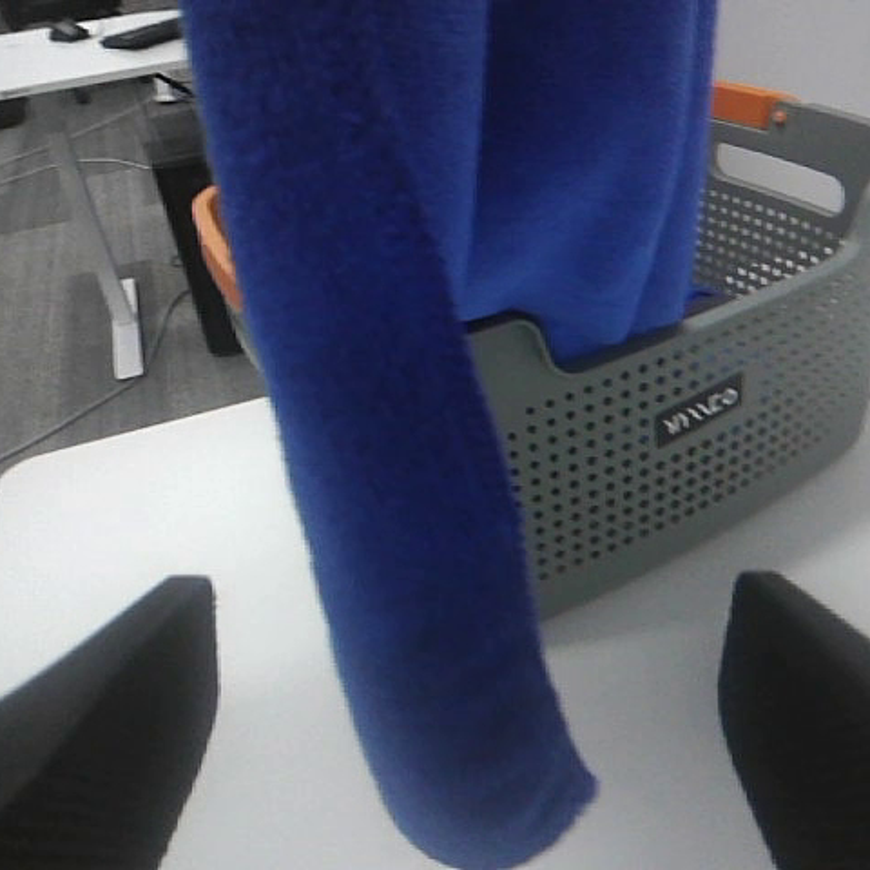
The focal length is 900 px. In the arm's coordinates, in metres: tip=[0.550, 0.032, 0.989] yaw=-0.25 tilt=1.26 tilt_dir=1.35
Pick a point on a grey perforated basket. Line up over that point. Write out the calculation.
Grey perforated basket: at (646, 444)
Spot straight below the gripper: (483, 776)
Offset right in the image ≈ 0.079 m
Offset up in the image ≈ 0.263 m
Image right, in the arm's axes = (cos(yaw), sin(yaw)) = (cos(-0.25), sin(-0.25)) = (0.969, -0.247)
Image up, in the arm's axes = (-sin(yaw), cos(yaw)) = (0.247, 0.969)
Move = offset right × image right + offset up × image up = 0.079 × (0.969, -0.247) + 0.263 × (0.247, 0.969) = (0.142, 0.235) m
Target = tip + move = (0.550, 0.032) + (0.142, 0.235) = (0.692, 0.267) m
Distance to move = √(0.142² + 0.235²) = 0.275 m
Lined up before moving (within 0.02 m)? 0.275 ≥ 0.02, so no
